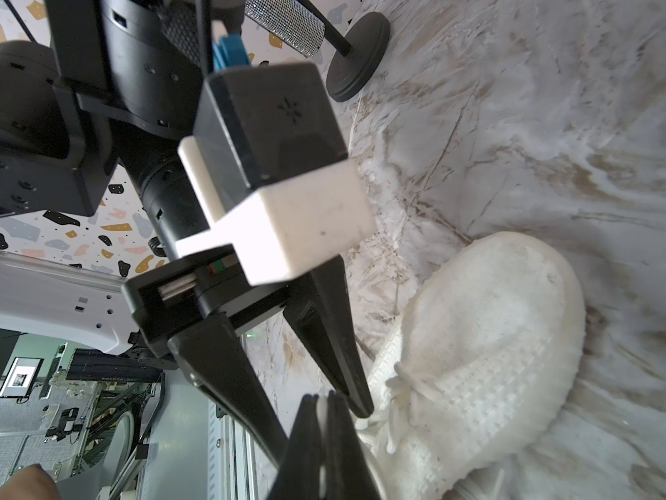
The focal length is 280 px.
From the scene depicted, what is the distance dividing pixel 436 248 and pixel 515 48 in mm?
154

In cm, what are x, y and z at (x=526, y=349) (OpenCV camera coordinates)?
(8.9, 4.3, 13.2)

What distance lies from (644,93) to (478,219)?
3.83 inches

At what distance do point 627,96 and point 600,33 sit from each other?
0.164 feet

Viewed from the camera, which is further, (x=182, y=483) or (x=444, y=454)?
(x=182, y=483)

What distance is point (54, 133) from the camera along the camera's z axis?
0.428 feet

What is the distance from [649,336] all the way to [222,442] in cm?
45.1

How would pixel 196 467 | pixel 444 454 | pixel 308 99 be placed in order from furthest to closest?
pixel 196 467 > pixel 444 454 > pixel 308 99

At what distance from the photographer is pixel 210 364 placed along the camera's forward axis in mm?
103

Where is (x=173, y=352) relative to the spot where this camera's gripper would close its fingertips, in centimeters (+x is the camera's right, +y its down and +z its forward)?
(-5.7, -1.4, 0.8)

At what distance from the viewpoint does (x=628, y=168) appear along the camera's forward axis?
14.9cm

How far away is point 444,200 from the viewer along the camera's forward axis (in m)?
0.228

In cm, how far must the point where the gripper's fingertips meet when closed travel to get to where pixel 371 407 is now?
5.7

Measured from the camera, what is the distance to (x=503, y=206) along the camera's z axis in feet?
0.627

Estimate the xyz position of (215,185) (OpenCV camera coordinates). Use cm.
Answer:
(-3.4, -1.7, 7.8)

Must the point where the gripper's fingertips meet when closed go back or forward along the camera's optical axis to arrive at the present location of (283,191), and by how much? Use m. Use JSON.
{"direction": "back", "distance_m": 0.035}

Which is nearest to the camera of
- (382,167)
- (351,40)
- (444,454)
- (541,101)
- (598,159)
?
(444,454)

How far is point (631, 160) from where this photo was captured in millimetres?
149

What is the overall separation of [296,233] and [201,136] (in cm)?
3.8

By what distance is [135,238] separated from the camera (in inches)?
25.40

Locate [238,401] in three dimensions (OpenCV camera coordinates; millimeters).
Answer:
(-36, 53, 105)

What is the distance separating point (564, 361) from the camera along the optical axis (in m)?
0.127

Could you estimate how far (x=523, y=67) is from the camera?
0.682ft

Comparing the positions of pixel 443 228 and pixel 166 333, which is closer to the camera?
pixel 166 333

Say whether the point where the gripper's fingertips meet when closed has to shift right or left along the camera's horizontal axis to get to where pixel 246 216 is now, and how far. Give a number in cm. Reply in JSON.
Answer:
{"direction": "left", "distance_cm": 1.8}

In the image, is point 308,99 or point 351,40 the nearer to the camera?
point 308,99
